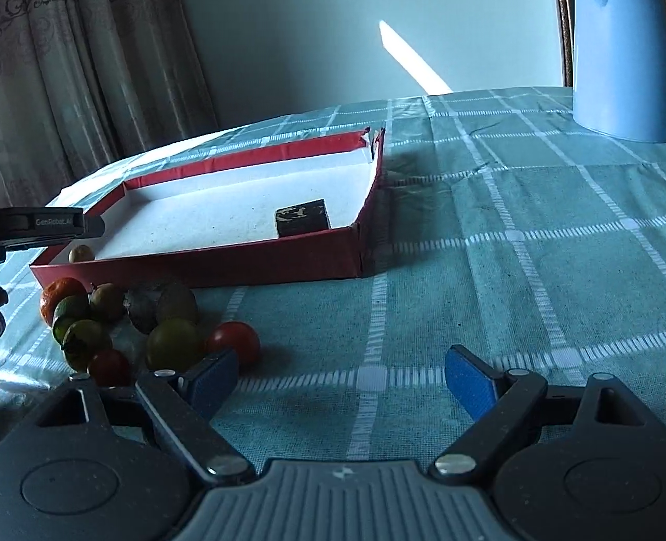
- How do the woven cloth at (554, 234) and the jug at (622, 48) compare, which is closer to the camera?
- The woven cloth
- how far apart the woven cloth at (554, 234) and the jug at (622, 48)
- About 0.294 m
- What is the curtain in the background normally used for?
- It is normally used to cover a window and block light or give privacy.
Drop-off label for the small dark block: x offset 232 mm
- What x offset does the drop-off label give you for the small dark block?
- The label gives an x offset of 232 mm.
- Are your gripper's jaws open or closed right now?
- Open
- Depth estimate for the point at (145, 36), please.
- About 1.044 m
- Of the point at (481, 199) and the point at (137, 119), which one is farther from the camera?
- The point at (137, 119)
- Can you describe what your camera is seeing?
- A gripper is held over a table with a checked teal cloth, where a shallow red-edged box holding a small dark block sits near a cluster of small red and green round fruits, with a blue container and a curtain further back.
